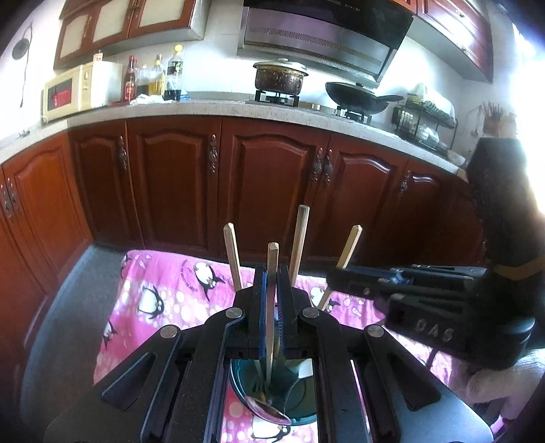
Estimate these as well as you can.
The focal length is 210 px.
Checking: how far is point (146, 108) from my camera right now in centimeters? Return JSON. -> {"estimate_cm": 59.1}
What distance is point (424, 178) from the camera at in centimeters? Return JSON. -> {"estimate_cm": 81.1}
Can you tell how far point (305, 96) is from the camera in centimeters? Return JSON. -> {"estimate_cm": 109.2}
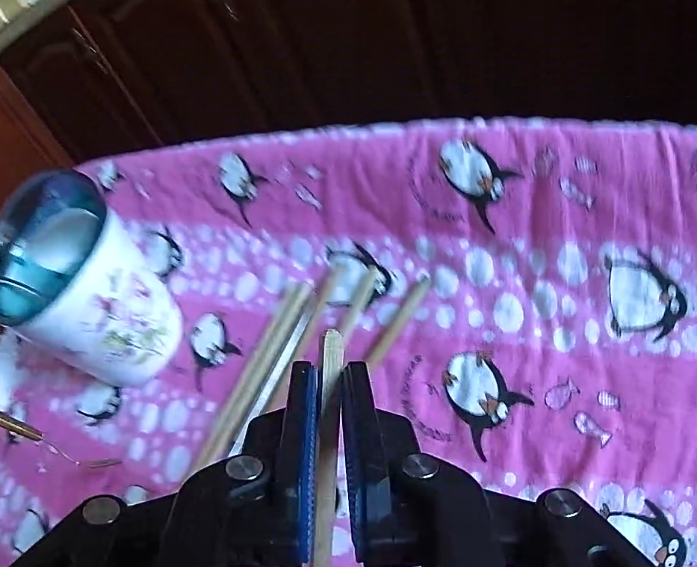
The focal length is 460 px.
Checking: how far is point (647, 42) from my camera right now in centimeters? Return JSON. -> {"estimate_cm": 64.5}
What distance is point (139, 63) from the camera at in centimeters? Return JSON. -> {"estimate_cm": 91.9}
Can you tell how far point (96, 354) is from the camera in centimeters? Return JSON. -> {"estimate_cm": 28.2}
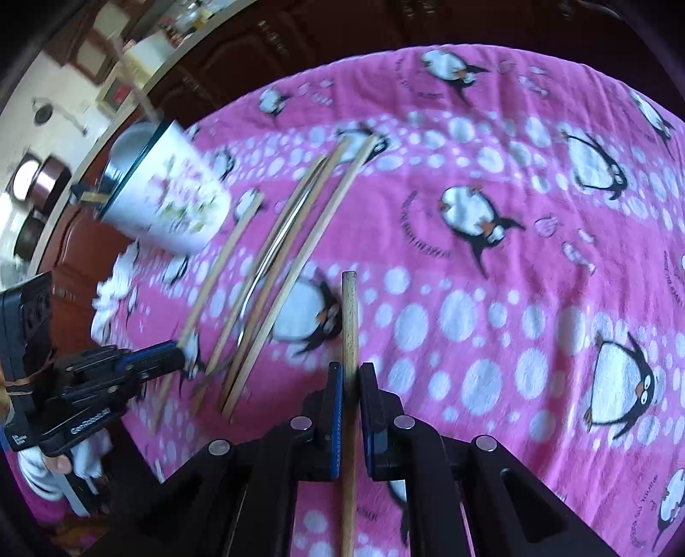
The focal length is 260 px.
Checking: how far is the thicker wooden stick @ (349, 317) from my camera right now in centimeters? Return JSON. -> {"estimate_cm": 13.1}
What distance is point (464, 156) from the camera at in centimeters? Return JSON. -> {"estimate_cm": 14.7}
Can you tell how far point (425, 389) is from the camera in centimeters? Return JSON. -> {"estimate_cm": 11.4}
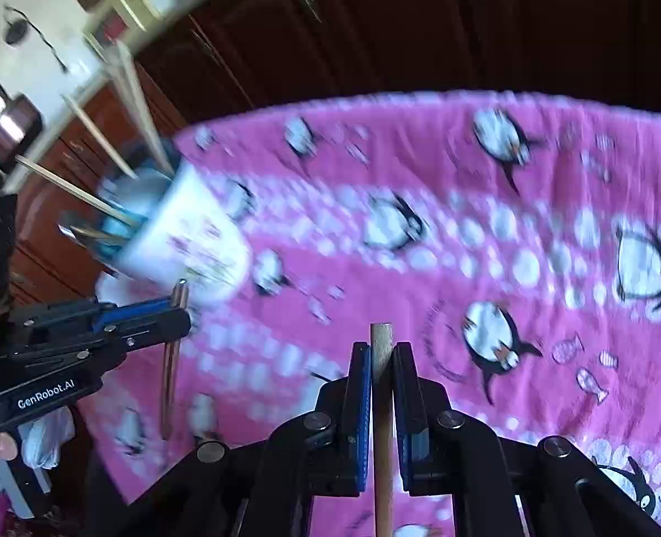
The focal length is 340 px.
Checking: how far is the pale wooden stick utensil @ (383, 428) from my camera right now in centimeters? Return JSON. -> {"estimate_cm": 10.8}
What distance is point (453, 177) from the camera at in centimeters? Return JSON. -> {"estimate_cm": 23.3}
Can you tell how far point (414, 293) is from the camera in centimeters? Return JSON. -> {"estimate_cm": 22.5}
